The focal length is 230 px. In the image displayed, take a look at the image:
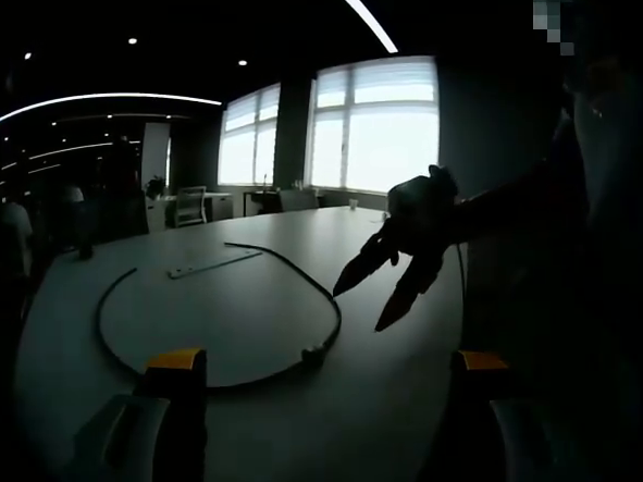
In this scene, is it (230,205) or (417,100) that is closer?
(417,100)

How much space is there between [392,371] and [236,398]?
0.627 ft

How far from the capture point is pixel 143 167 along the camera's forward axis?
449.1 cm

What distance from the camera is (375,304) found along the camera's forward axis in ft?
1.394

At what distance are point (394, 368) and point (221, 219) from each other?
3.950m

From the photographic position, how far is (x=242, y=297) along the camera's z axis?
0.418 m

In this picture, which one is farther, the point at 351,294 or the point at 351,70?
the point at 351,70

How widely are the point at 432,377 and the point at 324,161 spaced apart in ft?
10.391

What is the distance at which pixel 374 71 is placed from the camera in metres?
2.365

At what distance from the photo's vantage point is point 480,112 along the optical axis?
5.495 feet

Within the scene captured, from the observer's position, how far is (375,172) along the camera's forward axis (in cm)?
267.0

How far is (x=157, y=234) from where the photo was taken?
86.1 centimetres

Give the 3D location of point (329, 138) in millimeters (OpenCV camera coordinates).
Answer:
(99, -1429, 3008)

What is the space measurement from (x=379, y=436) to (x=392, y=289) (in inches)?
14.05

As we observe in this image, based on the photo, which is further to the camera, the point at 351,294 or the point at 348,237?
the point at 348,237

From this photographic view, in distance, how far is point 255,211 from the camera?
388.4 centimetres

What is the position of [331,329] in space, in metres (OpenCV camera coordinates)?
(0.015, 0.137, 0.342)
